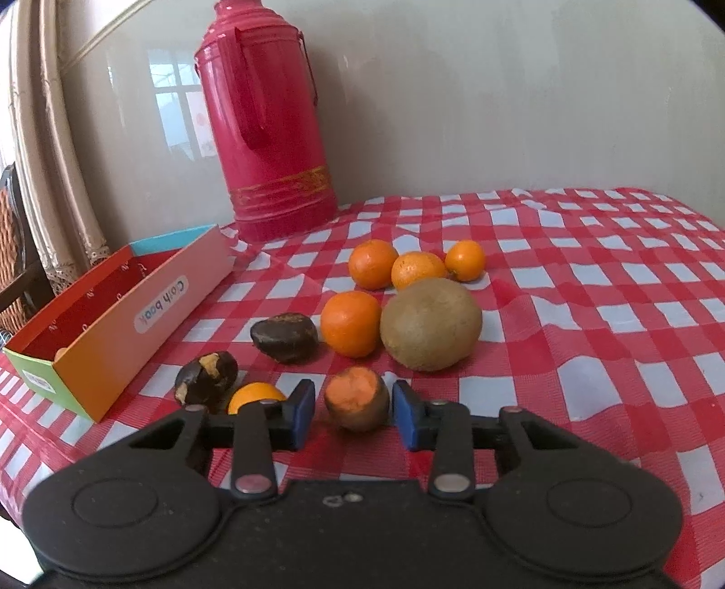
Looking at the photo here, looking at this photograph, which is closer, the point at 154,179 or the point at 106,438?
the point at 106,438

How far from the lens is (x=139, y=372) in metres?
0.230

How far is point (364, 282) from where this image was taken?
0.262 meters

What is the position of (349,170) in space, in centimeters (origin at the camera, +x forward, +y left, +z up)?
(50.6, 0.7, 21.7)

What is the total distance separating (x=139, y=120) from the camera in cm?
50.9

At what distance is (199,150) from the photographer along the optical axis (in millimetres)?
531

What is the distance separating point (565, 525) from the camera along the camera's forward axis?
0.039 metres

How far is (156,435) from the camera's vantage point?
0.240 ft

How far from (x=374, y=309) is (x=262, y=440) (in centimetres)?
12.4

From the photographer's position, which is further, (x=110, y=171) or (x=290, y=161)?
(x=110, y=171)

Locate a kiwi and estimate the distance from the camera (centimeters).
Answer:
[431, 324], 16.4 centimeters

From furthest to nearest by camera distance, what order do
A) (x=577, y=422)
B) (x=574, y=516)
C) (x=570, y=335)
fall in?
(x=570, y=335) → (x=577, y=422) → (x=574, y=516)

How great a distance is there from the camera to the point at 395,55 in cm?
39.3

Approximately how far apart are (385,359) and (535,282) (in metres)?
0.138

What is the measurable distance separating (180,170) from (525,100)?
0.620 metres

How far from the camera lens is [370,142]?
1.559ft

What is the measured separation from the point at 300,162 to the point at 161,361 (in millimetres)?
287

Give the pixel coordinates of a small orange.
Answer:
(254, 395)

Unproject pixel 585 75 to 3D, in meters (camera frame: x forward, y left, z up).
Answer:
(0.330, -0.354, 0.355)
